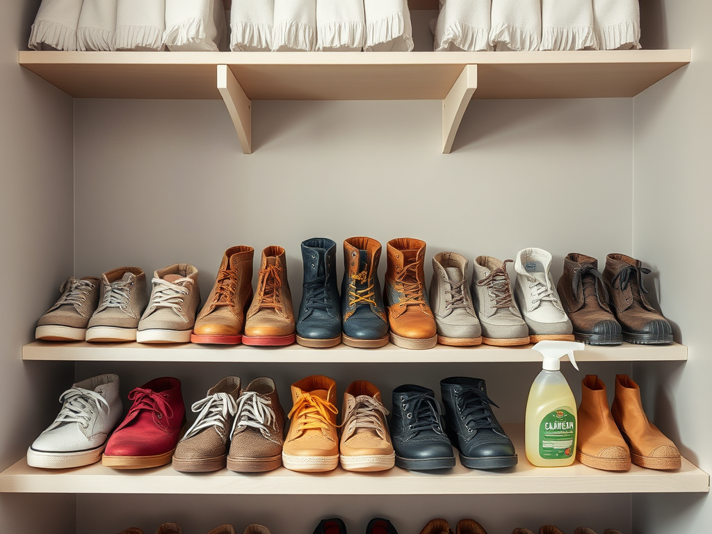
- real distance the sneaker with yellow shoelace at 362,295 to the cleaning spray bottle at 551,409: 42 centimetres.
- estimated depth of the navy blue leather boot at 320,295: 132 centimetres.
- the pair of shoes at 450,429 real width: 23 centimetres.
